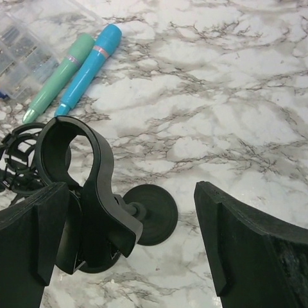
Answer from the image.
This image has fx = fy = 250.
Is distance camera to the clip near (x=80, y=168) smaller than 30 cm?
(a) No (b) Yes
(a) No
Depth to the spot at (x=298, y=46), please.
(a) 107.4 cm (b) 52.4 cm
(b) 52.4 cm
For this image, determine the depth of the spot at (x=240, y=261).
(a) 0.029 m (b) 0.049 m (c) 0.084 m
(c) 0.084 m
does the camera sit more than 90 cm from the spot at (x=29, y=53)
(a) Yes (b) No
(b) No
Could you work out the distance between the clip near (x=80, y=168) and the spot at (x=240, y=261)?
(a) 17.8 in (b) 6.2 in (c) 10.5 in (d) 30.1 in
(a) 17.8 in
